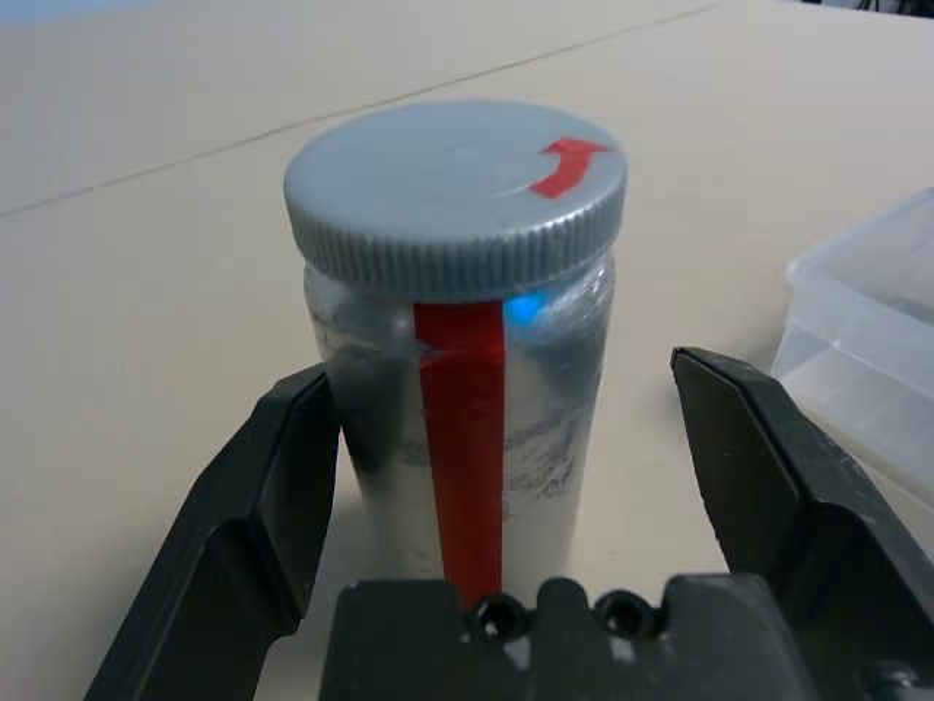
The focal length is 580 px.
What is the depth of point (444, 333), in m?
0.07
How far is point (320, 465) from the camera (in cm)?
10.3
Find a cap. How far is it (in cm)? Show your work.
Location: (472, 200)
Edge pixels: (286, 201), (622, 201)
Span in pixels = 622 - 286 = 336 px
Actual span ~ 4.4 cm
Distance from the camera = focal length * actual span / span in pixels = 580 * 4.4 / 336 = 7.6 cm
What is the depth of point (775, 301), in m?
0.24
